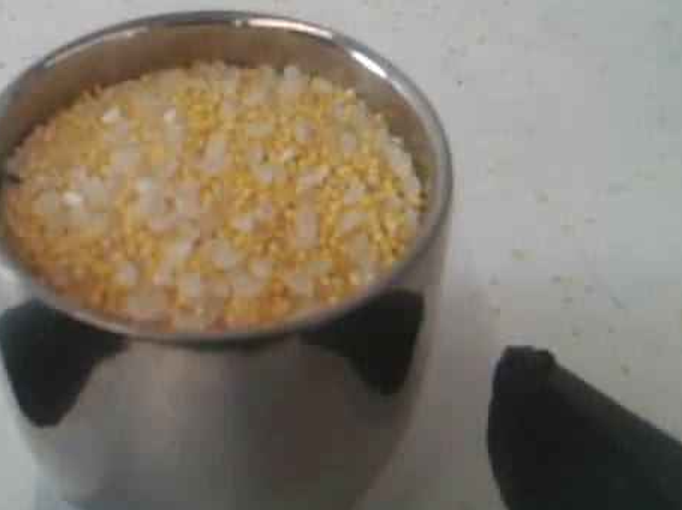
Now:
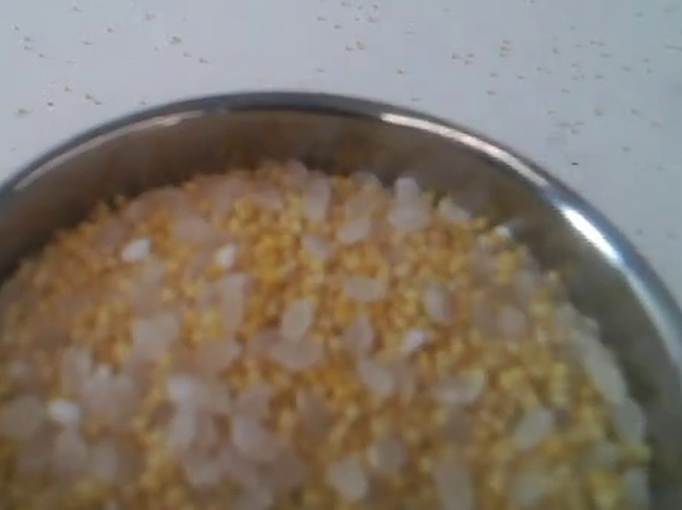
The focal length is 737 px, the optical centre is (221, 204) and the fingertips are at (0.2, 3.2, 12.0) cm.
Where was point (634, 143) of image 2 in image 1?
[507, 63]
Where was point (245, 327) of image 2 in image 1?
[183, 153]
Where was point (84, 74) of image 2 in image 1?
[50, 30]
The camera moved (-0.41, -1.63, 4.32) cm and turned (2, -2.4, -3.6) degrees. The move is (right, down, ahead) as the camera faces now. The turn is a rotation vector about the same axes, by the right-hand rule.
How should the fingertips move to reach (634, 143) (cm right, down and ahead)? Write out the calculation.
In image 1: (507, 63)
Lens distortion: small
Without the rotation = (507, 63) rotated by (-2, 2.4, 3.6) degrees = (549, 107)
Disparity in x = 549 − 634 = -85 px
Pixels from centre = 549 − 221 = 328 px
Depth = (focal length × move right − pixels from centre × move ahead) / disparity = (737 × (-0.41) − 328 × 4.32) / (-85) = (-302.17 − 1416.96) / (-85) = -1719.13 / (-85) = 20.2 cm
Right of the camera = (x − centre x) × depth / focal length = (634 − 221) × 20.2 / 737 = 11.3 cm
Down from the camera = (y − centre y) × depth / focal length = (143 − 204) × 20.2 / 737 = -1.7 cm
From the fingertips = (right, down, depth) − fingertips = (11.3, -1.7, 20.2) − (0.2, 3.2, 12.0) = (11.1, -4.9, 8.2) cm
Would the fingertips close on that exact spot? no
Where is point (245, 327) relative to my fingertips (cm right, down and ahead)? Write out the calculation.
In image 1: (183, 153)
Lens distortion: small
Without the rotation = (183, 153) rotated by (-2, 2.4, 3.6) degrees = (216, 178)
Disparity in y = 178 − 327 = -149 px
Pixels from centre = 178 − 204 = -26 px
Depth = (focal length × move down − pixels from centre × move ahead) / disparity = (737 × (-1.63) − (-26) × 4.32) / (-149) = (-1201.31 − (-112.32)) / (-149) = -1088.99 / (-149) = 7.3 cm
Right of the camera = (x − centre x) × depth / focal length = (245 − 221) × 7.3 / 737 = 0.2 cm
Down from the camera = (y − centre y) × depth / focal length = (327 − 204) × 7.3 / 737 = 1.2 cm
From the fingertips = (right, down, depth) − fingertips = (0.2, 1.2, 7.3) − (0.2, 3.2, 12.0) = (0.0, -2.0, -4.7) cm
Would the fingertips close on that exact spot? no
